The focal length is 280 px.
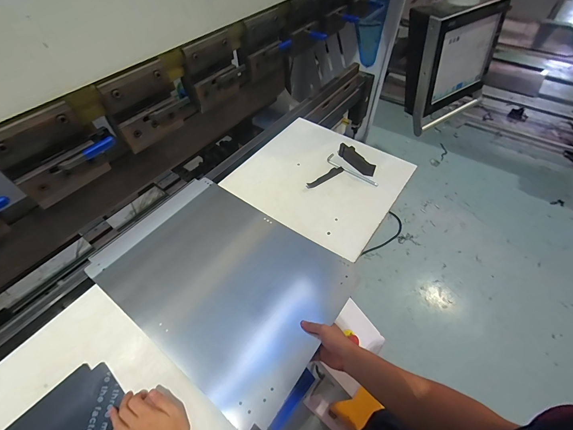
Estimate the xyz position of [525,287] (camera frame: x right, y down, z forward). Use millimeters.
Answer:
(1378, 417, 1582)

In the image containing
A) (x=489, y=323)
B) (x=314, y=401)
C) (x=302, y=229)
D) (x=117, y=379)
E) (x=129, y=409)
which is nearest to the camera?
(x=129, y=409)

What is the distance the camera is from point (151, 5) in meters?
0.563

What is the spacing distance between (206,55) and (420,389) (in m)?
0.833

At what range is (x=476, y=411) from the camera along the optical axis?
415 mm

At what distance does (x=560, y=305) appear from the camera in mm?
1517

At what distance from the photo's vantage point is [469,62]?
3.448ft

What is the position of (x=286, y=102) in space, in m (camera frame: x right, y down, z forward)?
(0.000, -0.618, 1.528)

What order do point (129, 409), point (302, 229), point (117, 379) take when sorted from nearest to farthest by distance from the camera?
point (129, 409), point (117, 379), point (302, 229)

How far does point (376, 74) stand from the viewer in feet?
5.300

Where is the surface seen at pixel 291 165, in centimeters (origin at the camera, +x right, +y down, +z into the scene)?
(1.7, -17.5, 97.5)

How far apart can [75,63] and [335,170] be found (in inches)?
27.36

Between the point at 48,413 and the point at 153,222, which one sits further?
the point at 153,222

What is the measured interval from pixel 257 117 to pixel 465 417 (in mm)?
1497

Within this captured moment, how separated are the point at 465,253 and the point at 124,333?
1.856 meters

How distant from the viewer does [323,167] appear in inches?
36.99

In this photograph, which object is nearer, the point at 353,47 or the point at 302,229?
the point at 302,229

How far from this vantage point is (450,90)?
106.9 cm

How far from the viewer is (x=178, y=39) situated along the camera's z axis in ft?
2.075

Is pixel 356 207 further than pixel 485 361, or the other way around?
pixel 485 361

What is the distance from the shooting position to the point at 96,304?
0.668 meters

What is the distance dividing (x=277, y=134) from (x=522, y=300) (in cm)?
163.8

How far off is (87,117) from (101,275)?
394mm
